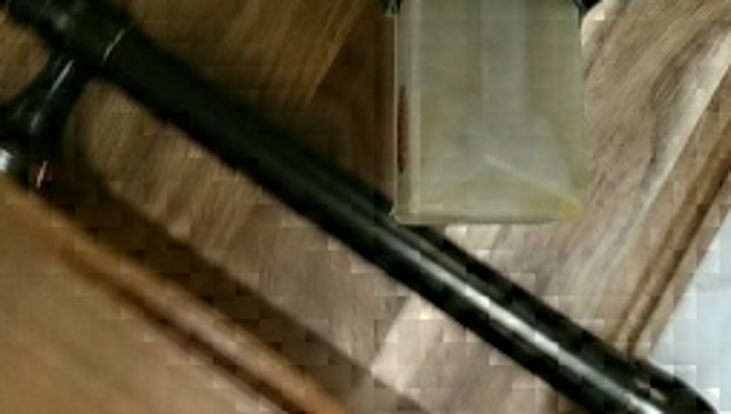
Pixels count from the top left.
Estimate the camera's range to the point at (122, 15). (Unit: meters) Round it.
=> 0.30 meters
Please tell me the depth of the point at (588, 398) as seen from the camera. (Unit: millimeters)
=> 292 millimeters
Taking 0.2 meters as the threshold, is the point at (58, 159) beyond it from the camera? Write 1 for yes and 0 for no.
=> 1
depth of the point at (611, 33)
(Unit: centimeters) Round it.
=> 36 centimeters
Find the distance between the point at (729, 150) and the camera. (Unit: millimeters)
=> 360 millimeters
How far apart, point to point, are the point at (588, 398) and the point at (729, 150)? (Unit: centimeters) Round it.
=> 13 centimeters
